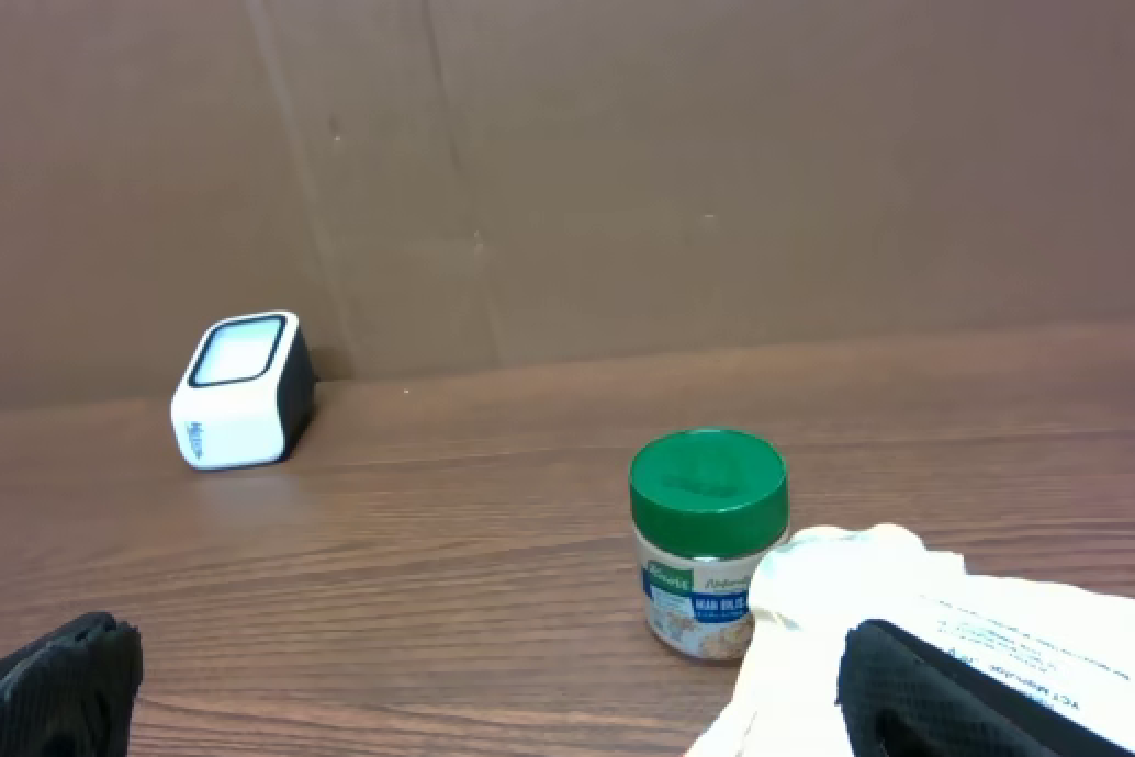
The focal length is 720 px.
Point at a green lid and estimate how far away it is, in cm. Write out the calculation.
Position in the image: (708, 472)
Endpoints: (631, 492), (787, 492)
Size in pixels = 787 - 631 = 156 px
Real size ≈ 6.2 cm
Distance from the camera = focal length × real size / size in pixels = 720 × 6.2 / 156 = 28.6 cm
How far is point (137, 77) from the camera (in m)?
0.618
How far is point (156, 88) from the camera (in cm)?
61.9
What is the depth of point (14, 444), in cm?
71.1
